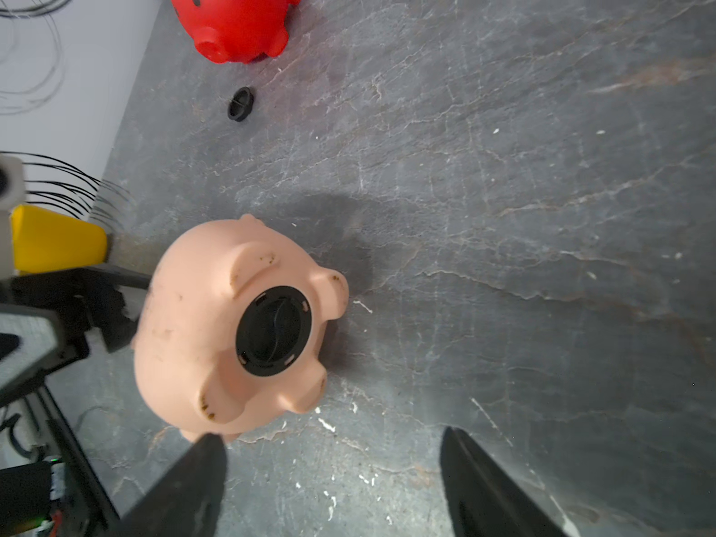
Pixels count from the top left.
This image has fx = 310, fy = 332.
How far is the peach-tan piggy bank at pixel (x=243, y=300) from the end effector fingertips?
0.072 metres.
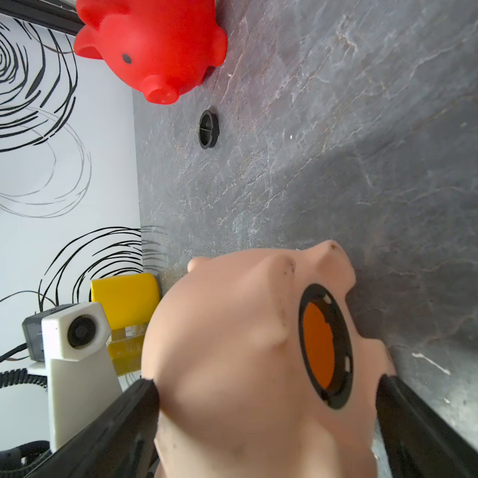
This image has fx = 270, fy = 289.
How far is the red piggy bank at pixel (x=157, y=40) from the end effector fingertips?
0.238 metres.
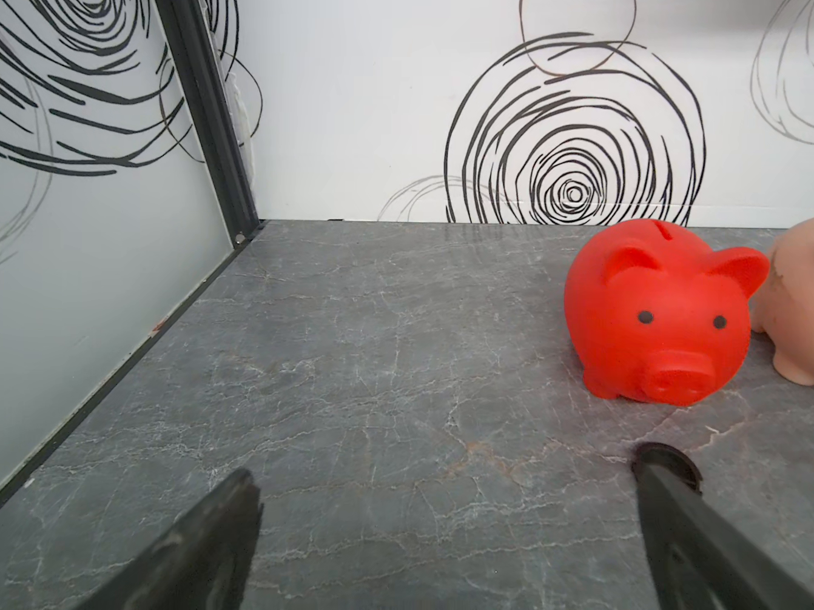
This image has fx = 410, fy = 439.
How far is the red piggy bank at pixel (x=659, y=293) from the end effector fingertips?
0.173 metres.
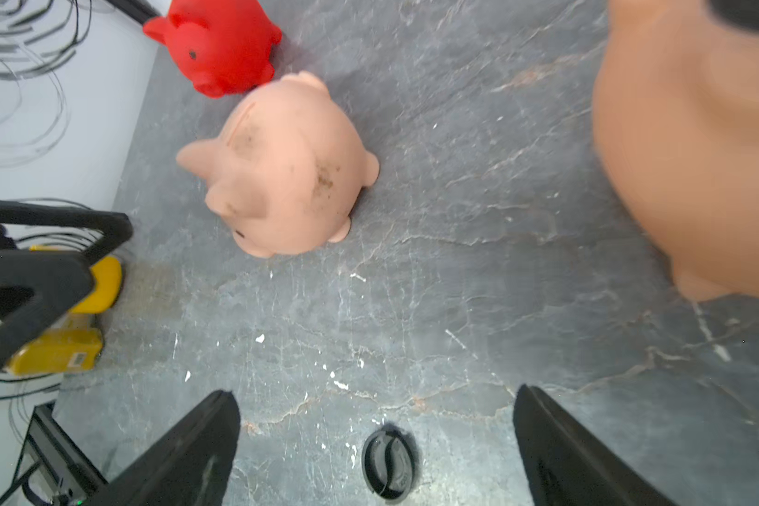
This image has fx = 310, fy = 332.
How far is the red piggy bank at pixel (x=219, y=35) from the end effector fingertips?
0.358 metres.
